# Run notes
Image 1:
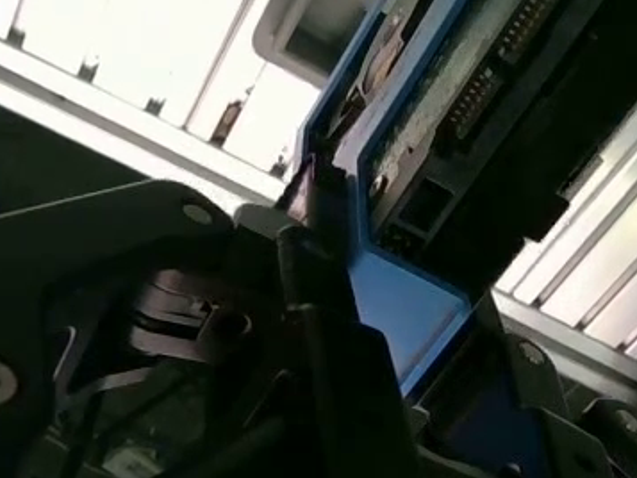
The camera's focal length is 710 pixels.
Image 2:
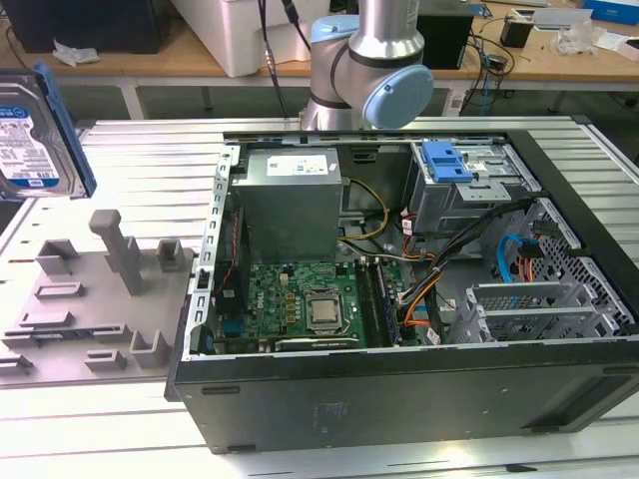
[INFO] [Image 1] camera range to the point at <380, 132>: 15.6 cm.
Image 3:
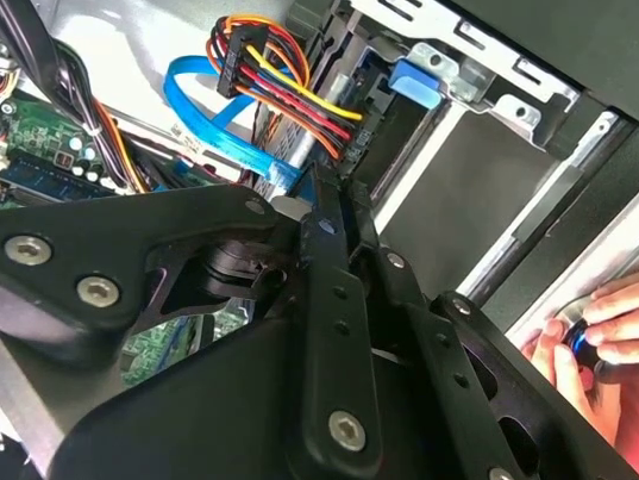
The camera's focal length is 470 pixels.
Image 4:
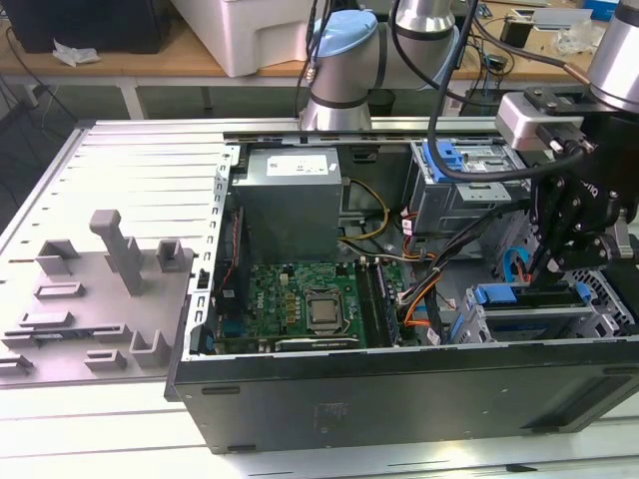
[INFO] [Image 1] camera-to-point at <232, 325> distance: 11.2 cm.
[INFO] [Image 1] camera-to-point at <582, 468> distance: 9.6 cm.
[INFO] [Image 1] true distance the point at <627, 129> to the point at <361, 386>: 38.4 cm.
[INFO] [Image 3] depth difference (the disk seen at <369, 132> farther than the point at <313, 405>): 8.7 cm.
